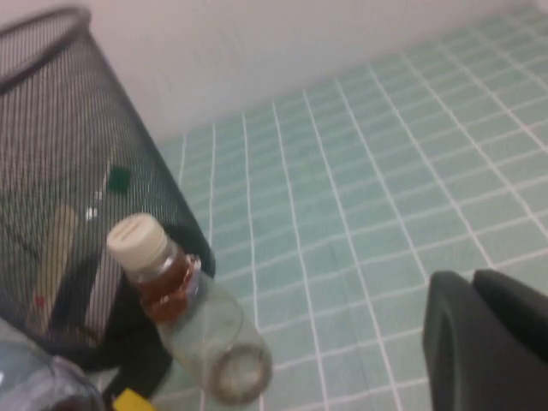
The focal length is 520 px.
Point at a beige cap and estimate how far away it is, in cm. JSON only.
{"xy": [138, 240], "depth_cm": 31.7}
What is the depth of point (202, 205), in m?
0.628
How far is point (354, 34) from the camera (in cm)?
71.4
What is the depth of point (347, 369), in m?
0.384
